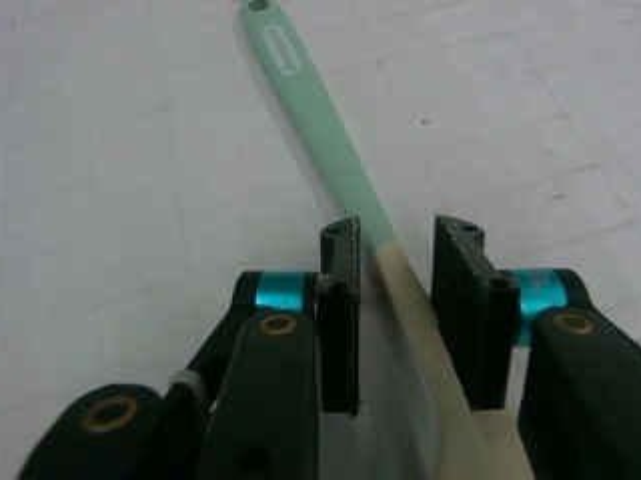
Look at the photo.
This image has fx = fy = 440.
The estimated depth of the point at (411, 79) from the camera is 0.138 m.
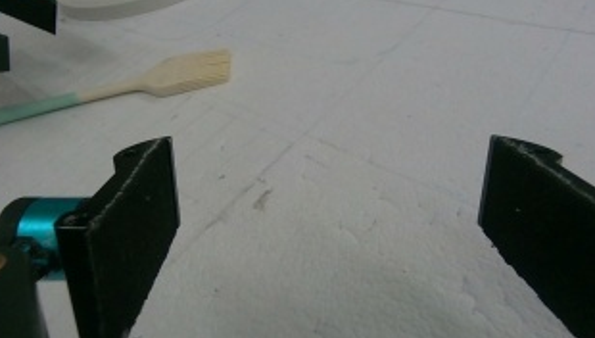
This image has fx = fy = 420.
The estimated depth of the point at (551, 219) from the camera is 0.078 m.
